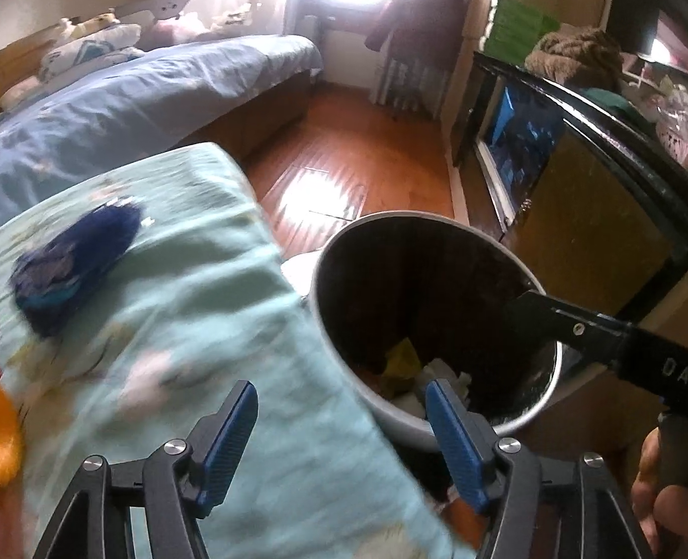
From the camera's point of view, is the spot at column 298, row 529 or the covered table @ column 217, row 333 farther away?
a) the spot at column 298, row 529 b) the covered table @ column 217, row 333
b

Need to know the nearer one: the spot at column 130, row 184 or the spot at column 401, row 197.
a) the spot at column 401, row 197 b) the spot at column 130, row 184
b

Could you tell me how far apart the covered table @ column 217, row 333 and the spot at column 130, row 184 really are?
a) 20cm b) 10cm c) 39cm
a

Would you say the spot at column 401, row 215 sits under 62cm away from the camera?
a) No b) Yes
b

